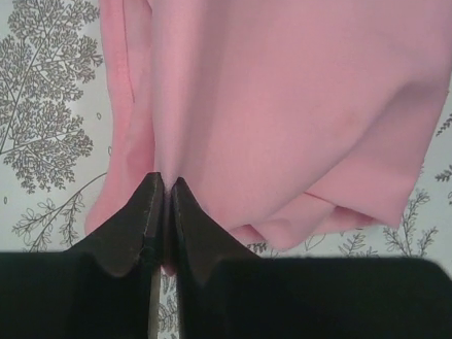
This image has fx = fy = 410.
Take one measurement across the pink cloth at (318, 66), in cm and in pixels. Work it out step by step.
Actual span ≈ 17.8 cm
Opposite edges: (107, 66), (450, 66)
Span in pixels = 450 - 107 = 343 px
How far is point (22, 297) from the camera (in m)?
0.031
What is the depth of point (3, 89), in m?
0.226
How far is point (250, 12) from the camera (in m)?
0.186
